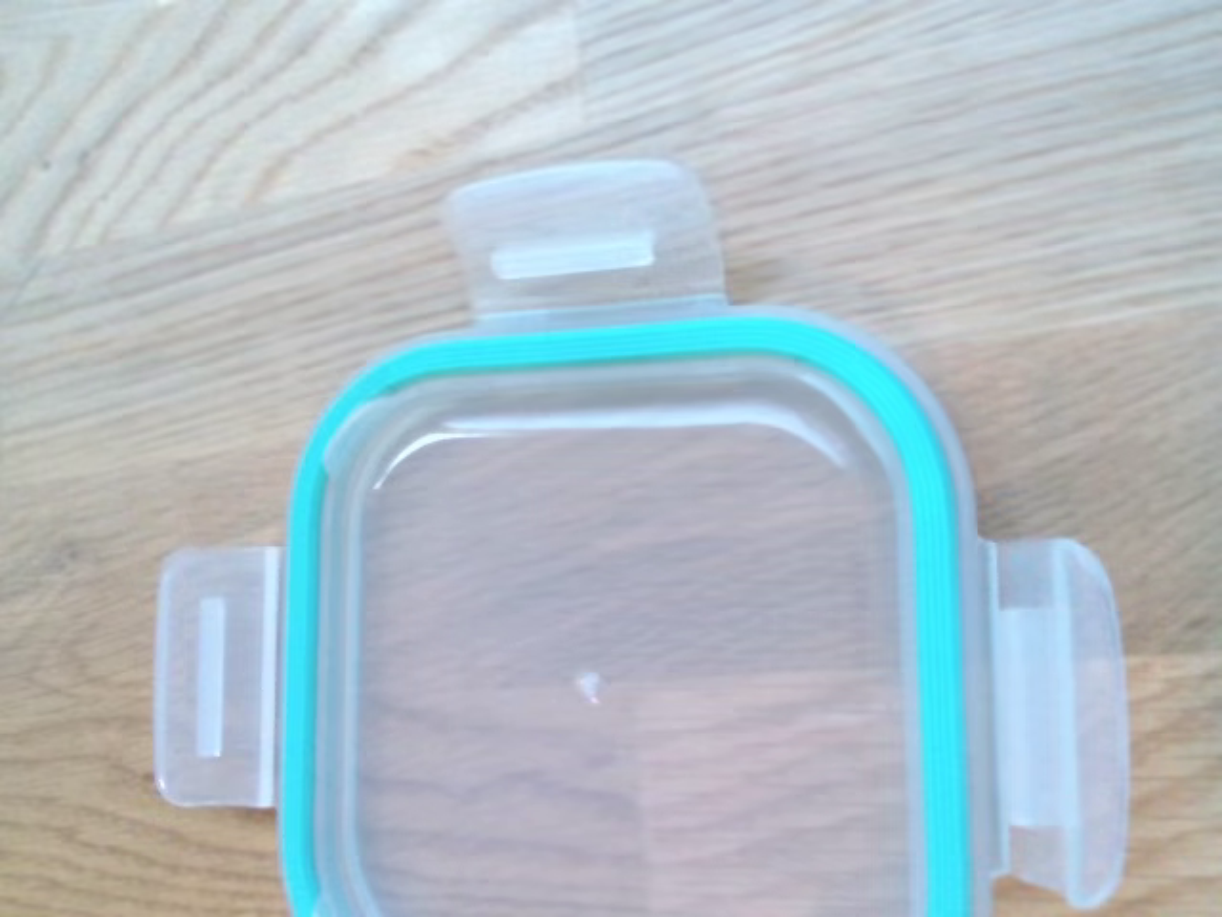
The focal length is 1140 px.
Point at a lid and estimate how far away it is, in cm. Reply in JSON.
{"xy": [638, 577], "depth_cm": 20.3}
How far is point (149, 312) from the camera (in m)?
0.250
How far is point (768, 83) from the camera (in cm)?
20.3
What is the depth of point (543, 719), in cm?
20.7
